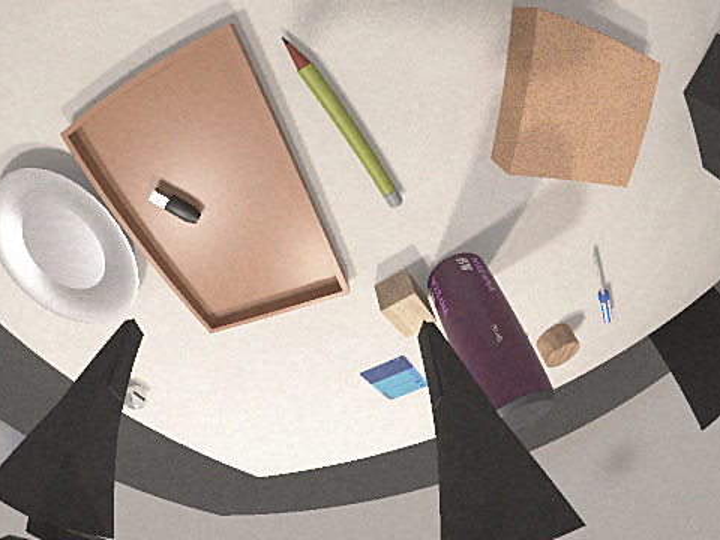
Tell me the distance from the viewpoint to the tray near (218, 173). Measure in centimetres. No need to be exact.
Around 19 cm.

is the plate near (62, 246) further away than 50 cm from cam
No

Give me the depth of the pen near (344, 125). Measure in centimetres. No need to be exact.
About 18 cm from the camera.

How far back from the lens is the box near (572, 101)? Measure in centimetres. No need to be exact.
I'd estimate 16 cm.

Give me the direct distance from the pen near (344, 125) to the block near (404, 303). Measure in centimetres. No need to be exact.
They're about 14 cm apart.

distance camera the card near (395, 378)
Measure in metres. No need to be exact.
The depth is 0.37 m.

